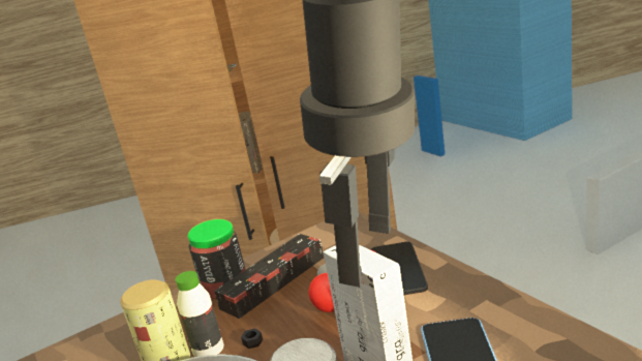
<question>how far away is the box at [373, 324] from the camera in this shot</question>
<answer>0.708 metres</answer>
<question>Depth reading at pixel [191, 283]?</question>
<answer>0.835 metres</answer>
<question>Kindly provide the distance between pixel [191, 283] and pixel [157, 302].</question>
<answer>0.053 metres</answer>
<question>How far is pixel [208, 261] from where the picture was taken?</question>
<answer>0.970 metres</answer>
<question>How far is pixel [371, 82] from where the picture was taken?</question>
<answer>0.417 metres</answer>
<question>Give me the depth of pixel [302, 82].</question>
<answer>1.741 metres</answer>
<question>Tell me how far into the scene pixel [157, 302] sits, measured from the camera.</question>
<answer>0.804 metres</answer>
